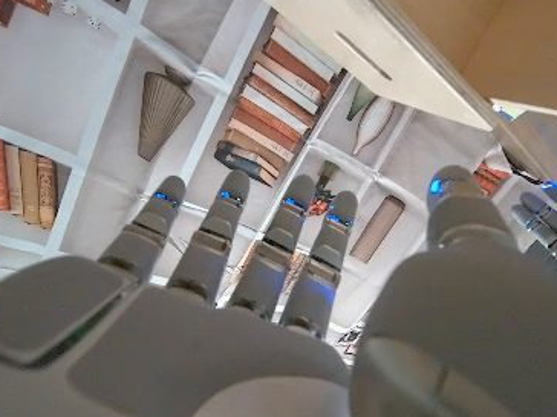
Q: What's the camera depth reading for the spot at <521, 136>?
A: Looks like 60.3 centimeters.
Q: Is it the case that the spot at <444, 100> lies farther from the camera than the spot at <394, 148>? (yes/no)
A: no
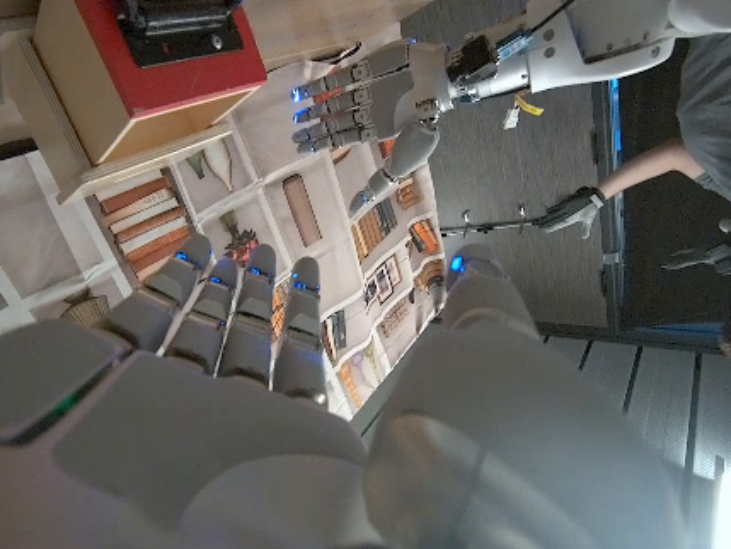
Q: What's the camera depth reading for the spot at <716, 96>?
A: Looks like 118.1 centimeters.
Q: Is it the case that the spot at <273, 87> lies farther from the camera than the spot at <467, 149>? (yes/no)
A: no
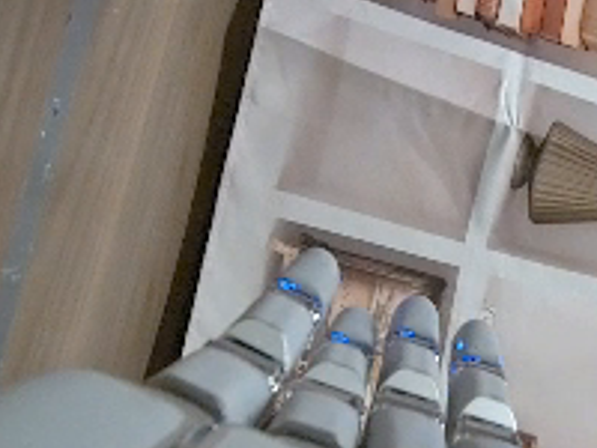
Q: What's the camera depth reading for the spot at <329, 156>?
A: Looks like 51.1 centimeters.
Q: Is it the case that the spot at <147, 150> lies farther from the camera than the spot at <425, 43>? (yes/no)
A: no
